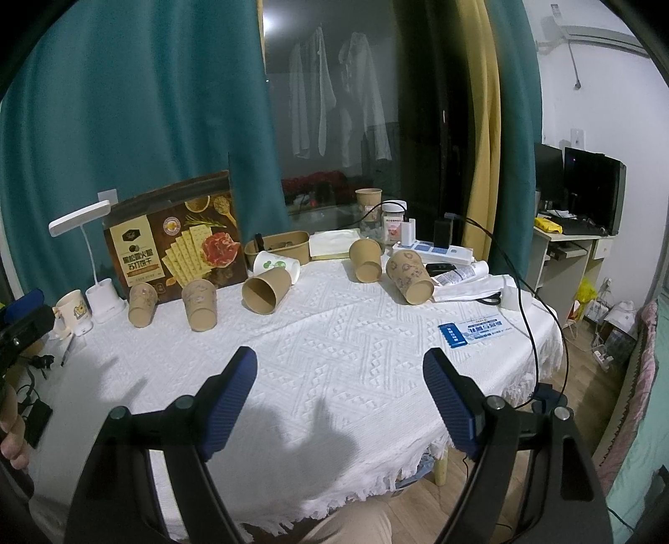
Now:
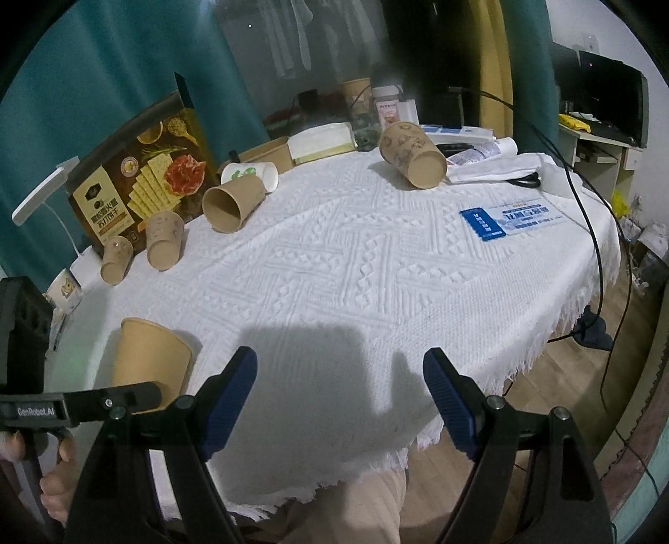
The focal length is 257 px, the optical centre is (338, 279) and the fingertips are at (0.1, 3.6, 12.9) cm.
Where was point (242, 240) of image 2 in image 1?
[276, 325]
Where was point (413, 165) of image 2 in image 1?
[410, 289]
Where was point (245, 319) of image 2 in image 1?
[291, 387]
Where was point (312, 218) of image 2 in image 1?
[334, 318]
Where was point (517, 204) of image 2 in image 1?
[479, 320]
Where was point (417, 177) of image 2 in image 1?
[412, 297]
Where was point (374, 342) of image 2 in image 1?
[383, 407]
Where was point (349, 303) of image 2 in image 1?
[366, 383]
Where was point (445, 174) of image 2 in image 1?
[432, 295]
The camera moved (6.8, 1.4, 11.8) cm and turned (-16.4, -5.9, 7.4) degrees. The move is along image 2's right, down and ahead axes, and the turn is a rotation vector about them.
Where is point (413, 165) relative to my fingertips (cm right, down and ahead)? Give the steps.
In image 1: (410, 289)
Lens distortion: too large to triangulate
Estimated depth ≈ 26.4 cm
Right of the camera ≈ 8.5 cm
Down from the camera ≈ -13.1 cm
Offset = (right, down, depth) − fingertips = (8.5, -13.1, 26.4) − (0.1, 3.6, 12.9) = (8.4, -16.7, 13.5) cm
Between the fingers? no
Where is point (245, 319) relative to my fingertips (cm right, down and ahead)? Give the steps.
In image 1: (291, 387)
Lens distortion: small
Without the rotation = (291, 387) rotated by (16.4, 5.9, -7.4) degrees = (329, 310)
Parallax in x = 329 − 245 = 84 px
Pixels from centre = 329 − 338 = -9 px
Depth = (focal length × move right − pixels from centre × move ahead) / parallax = (257 × 6.8 − (-9) × 11.8) / 84 = (1747.6 − (-106.2)) / 84 = 1853.8 / 84 = 22.1 cm
Right of the camera ≈ -8.5 cm
Down from the camera ≈ 3.6 cm
Offset = (right, down, depth) − fingertips = (-8.5, 3.6, 22.1) − (0.1, 3.6, 12.9) = (-8.6, 0.0, 9.2) cm
Between the fingers? no
